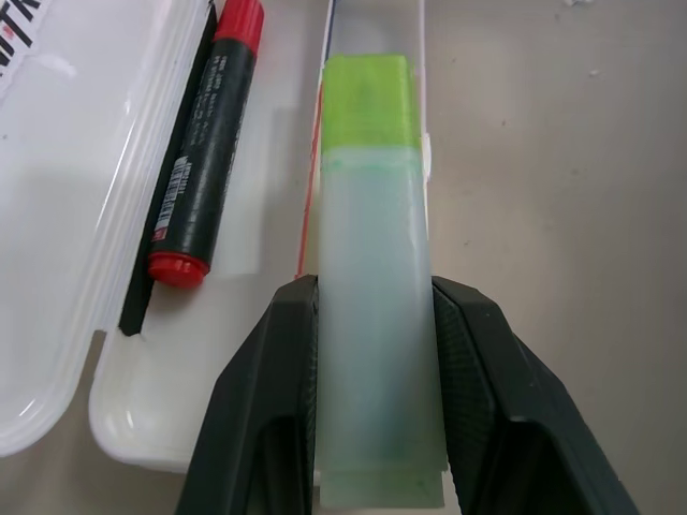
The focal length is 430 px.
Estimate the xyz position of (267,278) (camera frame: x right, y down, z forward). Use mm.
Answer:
(-23, 6, 132)

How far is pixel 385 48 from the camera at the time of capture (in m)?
0.167

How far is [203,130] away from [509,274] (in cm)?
11.0

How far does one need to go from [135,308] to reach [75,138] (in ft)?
0.168

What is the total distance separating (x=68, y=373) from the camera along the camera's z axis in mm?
106

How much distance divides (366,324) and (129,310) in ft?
0.243

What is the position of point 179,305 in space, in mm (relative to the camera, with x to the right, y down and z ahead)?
(-50, 14, 130)

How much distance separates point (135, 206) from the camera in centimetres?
12.9

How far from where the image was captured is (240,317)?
12.8 cm

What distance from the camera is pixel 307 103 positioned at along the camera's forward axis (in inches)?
6.22

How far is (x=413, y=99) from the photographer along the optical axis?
4.70 inches

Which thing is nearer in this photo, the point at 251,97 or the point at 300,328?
the point at 300,328

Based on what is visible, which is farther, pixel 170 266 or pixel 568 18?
pixel 568 18

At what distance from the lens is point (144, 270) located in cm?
12.6

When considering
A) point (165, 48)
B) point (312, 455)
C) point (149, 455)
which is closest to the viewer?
point (312, 455)

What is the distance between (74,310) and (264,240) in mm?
56

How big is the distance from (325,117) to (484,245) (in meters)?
0.066

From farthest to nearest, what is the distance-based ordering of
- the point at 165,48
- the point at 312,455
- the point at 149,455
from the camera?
the point at 165,48 → the point at 149,455 → the point at 312,455

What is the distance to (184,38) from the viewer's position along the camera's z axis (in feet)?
0.506

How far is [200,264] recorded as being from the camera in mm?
123

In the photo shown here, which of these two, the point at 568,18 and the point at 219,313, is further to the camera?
the point at 568,18

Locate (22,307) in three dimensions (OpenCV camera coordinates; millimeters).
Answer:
(-78, 12, 102)

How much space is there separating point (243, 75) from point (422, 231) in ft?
0.320
